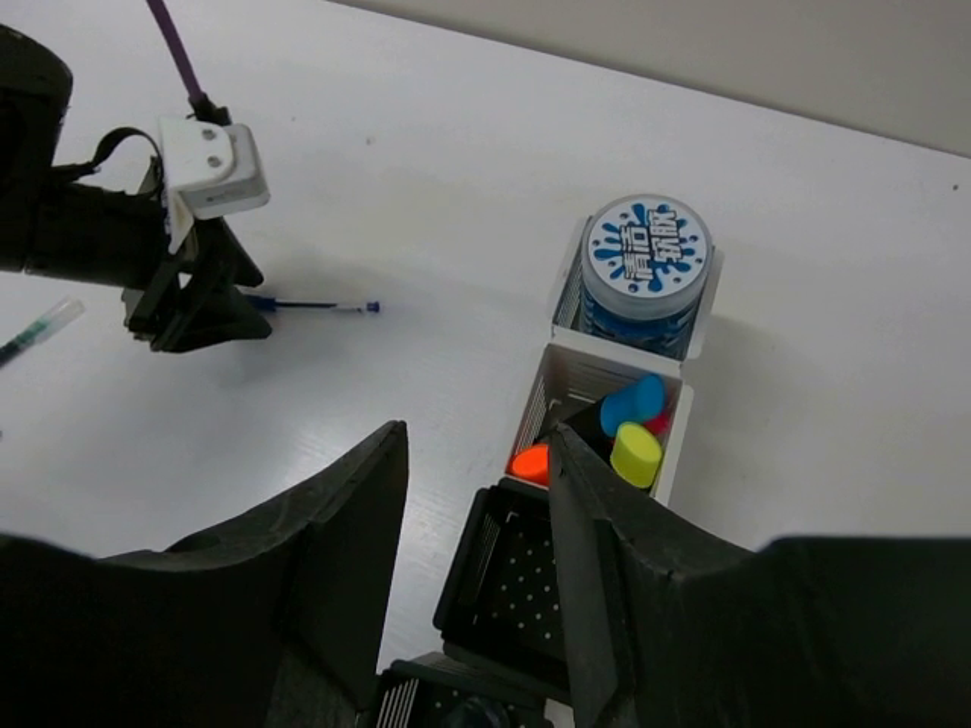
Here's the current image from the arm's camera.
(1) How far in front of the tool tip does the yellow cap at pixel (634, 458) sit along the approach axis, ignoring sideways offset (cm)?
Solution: 7.2
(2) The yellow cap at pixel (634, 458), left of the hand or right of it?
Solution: right
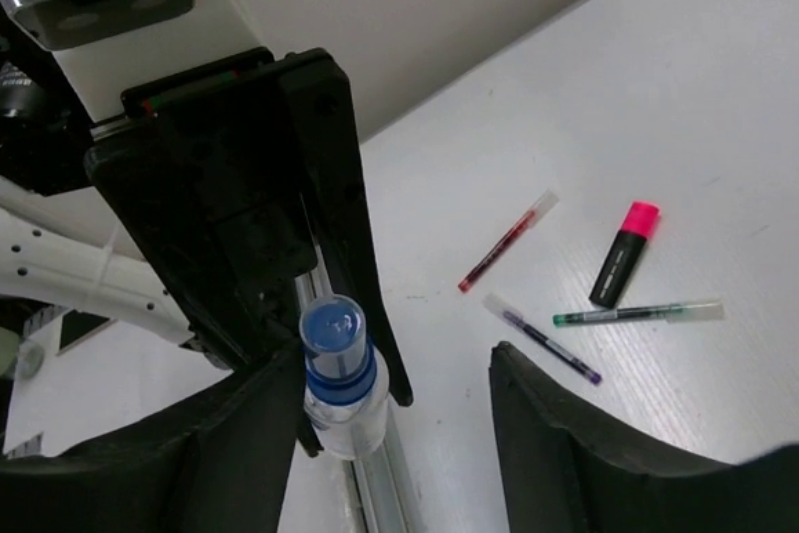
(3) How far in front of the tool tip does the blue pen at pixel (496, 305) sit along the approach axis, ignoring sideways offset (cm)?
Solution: 25.6
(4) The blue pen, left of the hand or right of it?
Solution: right
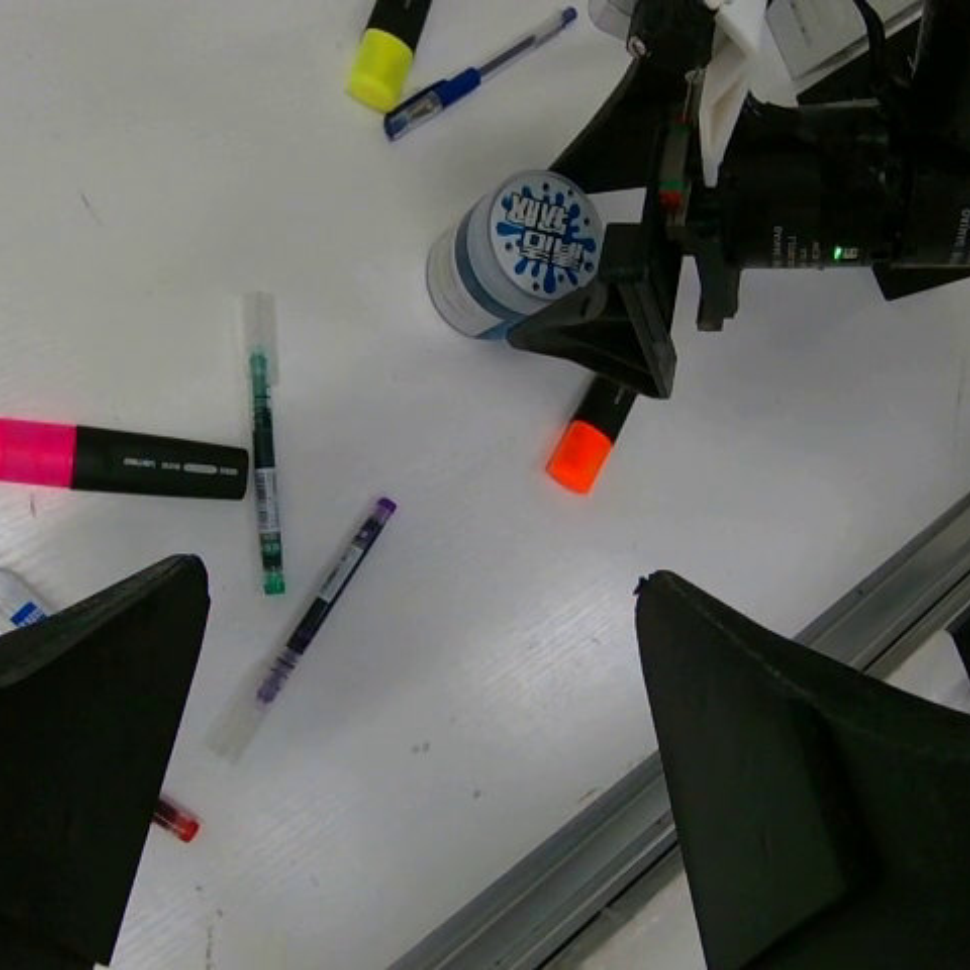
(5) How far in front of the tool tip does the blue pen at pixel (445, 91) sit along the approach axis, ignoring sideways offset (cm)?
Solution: 34.4
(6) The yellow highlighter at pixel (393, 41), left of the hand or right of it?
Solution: left
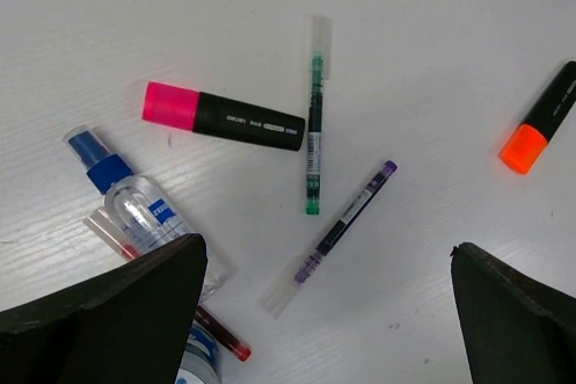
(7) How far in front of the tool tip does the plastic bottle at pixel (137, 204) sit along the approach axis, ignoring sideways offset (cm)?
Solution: 8.9
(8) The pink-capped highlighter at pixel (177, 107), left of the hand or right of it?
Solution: left
